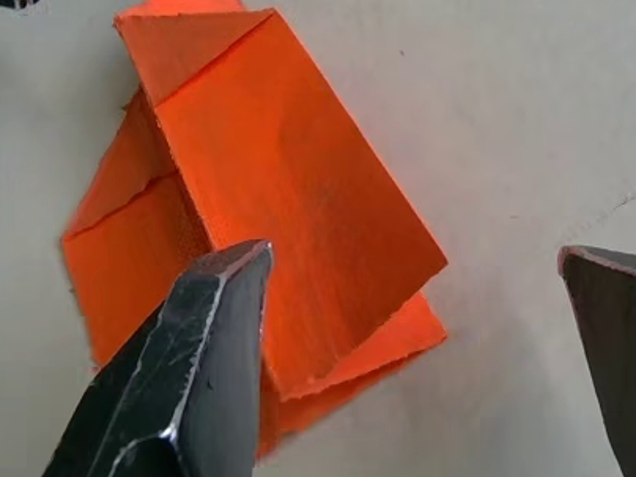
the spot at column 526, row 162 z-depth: 5 inches
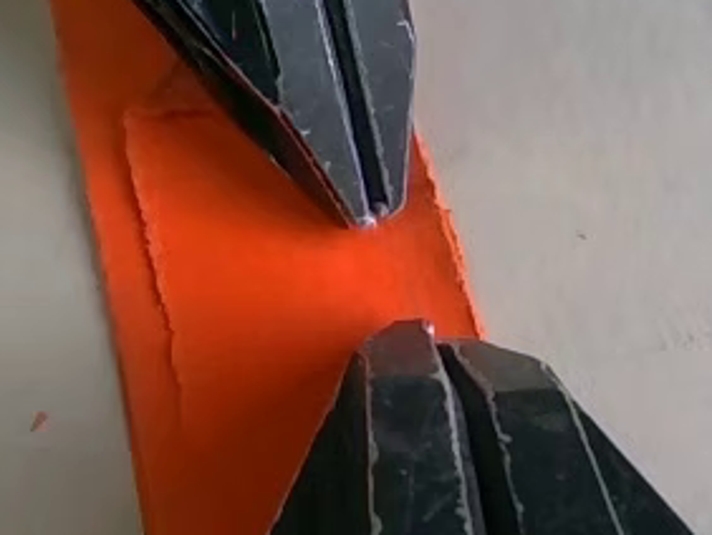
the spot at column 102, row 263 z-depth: 4 inches
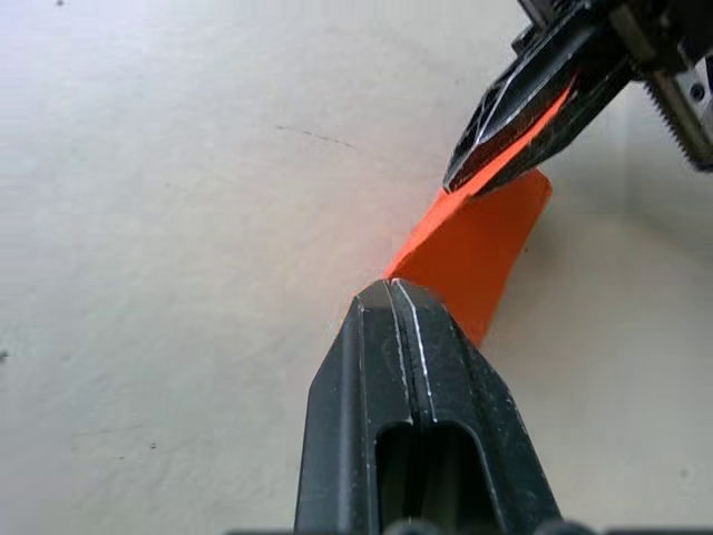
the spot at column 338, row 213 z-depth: 6 inches
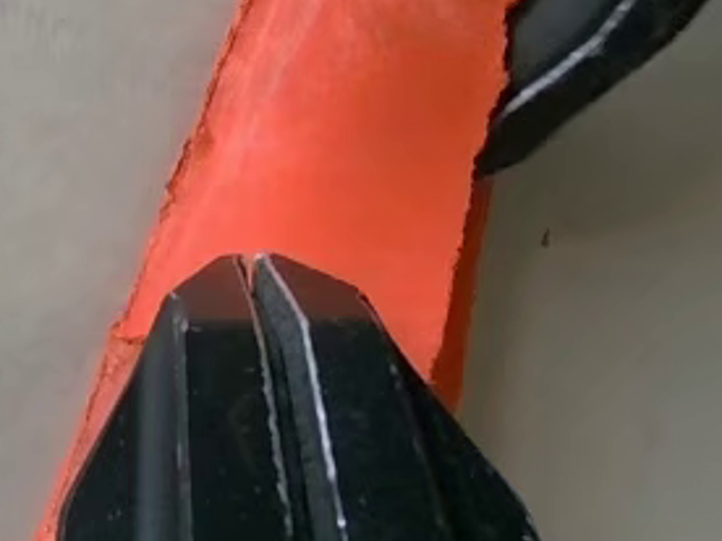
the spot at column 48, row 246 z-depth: 4 inches
